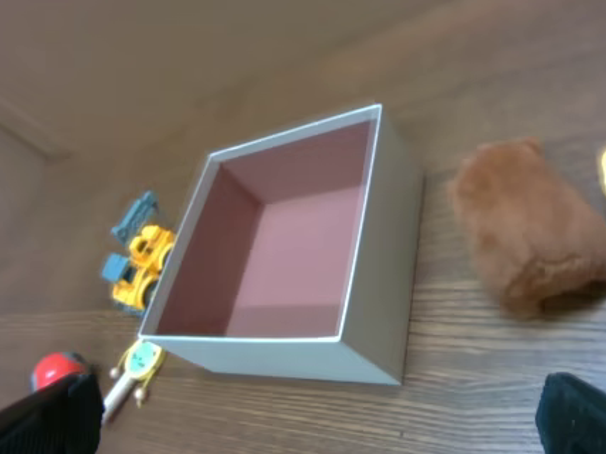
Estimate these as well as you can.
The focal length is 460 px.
Can you tell how far the point at (386, 382) is from the camera, in millimeters? Just the number.
326
Tell me the distance from the viewpoint to the point at (566, 114). Use millimeters. Just the number.
367
From the viewpoint of this shot, is the point at (318, 78) under 300 mm away?
No.
As seen in the photo, which lies farther from the camera: the point at (530, 217) or the point at (321, 173)?
point at (321, 173)
Where along the depth axis is the point at (132, 6), counting from the camera, in millimeters? Just the number.
642
Along the viewing direction, how far away is the point at (498, 109), in millimeters? Just the number.
409
